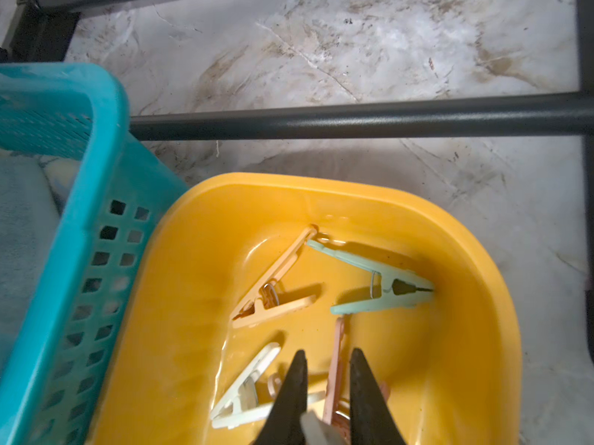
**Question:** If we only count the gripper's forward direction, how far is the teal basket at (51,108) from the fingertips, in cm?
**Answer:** Close to 7 centimeters.

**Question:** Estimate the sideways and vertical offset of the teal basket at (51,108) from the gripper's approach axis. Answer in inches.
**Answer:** The in-plane displacement from the gripper axis to the teal basket at (51,108) amounts to 6 inches to the left and 3 inches up.

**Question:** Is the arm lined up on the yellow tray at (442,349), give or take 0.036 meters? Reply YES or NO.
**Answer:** NO

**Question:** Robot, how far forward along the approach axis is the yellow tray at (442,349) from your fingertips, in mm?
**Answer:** About 25 millimeters.

